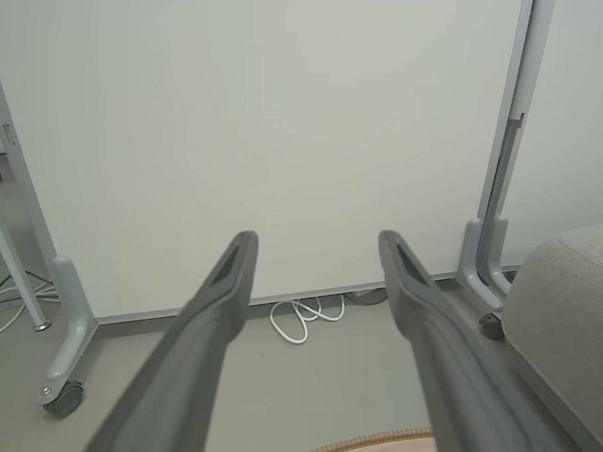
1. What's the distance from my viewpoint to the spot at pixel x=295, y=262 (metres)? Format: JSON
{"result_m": 0.784}
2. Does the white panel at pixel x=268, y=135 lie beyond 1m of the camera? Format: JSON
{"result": false}
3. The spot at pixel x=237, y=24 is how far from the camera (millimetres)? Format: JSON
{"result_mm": 555}
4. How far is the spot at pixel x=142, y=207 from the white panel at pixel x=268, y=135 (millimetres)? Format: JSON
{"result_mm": 294}
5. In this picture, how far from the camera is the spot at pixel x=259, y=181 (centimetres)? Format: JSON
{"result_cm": 68.4}
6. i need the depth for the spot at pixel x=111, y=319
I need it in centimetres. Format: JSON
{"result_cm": 78.5}
